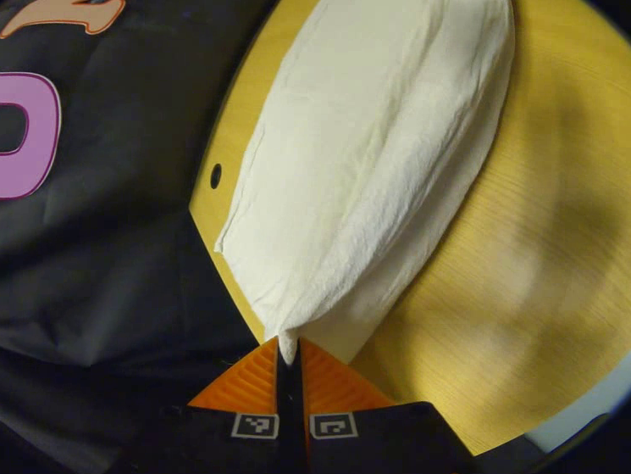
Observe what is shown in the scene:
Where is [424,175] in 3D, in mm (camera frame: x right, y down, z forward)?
(59, -37, 135)

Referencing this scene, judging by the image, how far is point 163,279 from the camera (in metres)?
0.554

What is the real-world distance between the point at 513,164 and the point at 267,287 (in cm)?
28.0

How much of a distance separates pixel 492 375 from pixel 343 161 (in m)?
0.221

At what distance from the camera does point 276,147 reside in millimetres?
315

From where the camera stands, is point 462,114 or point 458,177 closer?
point 462,114

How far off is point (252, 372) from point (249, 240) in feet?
0.883

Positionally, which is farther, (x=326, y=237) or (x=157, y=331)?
(x=157, y=331)

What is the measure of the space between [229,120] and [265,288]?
0.390 meters

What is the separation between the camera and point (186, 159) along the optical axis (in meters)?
0.514

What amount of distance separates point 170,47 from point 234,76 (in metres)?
0.167

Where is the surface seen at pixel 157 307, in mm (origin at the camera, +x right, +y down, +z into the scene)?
(-372, 195, 546)

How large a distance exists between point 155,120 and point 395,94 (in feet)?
1.513

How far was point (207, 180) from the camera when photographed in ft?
1.722

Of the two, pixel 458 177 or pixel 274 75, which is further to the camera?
pixel 274 75

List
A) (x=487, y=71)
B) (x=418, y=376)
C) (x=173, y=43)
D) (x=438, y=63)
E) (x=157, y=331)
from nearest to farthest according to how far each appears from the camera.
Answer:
(x=487, y=71), (x=438, y=63), (x=418, y=376), (x=173, y=43), (x=157, y=331)

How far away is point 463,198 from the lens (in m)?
0.153

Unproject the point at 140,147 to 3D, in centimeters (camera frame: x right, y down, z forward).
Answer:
(-33.8, -19.6, 42.1)

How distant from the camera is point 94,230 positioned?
16.38 inches

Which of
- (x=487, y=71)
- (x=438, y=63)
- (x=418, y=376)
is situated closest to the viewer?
(x=487, y=71)

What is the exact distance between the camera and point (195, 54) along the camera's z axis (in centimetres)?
37.9

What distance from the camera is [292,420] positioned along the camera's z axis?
0.223 ft

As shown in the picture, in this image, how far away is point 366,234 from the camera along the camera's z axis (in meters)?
0.143
